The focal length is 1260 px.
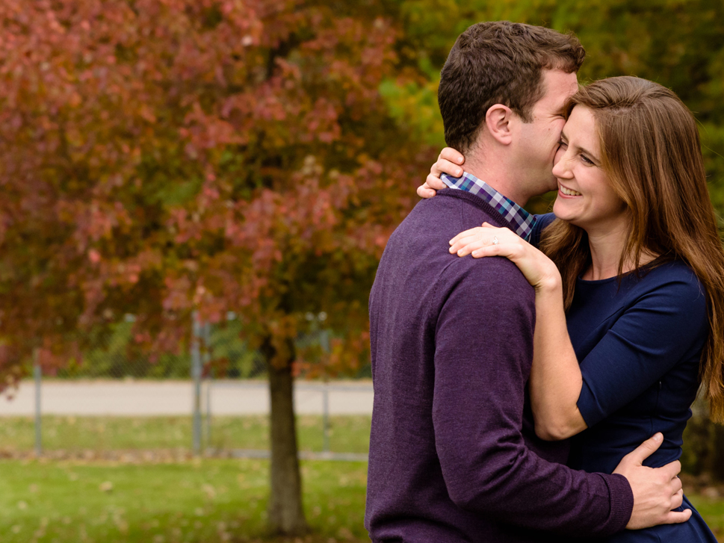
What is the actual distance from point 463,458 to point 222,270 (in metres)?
6.63

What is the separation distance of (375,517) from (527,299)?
58 cm

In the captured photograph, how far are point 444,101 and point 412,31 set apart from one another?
7.01 m

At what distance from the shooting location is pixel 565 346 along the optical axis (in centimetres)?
258

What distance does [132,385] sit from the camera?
22922mm

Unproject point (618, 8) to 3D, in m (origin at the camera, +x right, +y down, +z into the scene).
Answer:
(1.78, -1.82, 8.61)

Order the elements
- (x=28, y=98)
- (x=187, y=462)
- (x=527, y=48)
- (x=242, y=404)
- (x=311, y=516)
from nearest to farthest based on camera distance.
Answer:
(x=527, y=48) → (x=28, y=98) → (x=311, y=516) → (x=187, y=462) → (x=242, y=404)

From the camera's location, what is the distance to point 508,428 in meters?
2.44

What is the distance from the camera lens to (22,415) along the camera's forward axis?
2099cm

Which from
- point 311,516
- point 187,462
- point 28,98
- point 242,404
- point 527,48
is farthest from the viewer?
point 242,404

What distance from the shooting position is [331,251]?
9.30 meters

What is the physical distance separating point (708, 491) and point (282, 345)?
604cm

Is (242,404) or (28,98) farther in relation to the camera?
(242,404)

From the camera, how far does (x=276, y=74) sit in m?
9.97

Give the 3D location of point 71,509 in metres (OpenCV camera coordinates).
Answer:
(-3.08, 2.51, 13.67)

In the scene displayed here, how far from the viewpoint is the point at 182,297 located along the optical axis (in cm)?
865

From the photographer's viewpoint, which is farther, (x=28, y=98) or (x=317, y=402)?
(x=317, y=402)

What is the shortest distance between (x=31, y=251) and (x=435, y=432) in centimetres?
774

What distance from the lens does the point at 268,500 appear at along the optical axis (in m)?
13.5

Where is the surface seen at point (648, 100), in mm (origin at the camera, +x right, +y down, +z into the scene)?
(619, -369, 2687)

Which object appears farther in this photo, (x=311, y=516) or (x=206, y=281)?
(x=311, y=516)

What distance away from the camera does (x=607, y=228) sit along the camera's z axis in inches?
110

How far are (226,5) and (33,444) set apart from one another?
11.6m
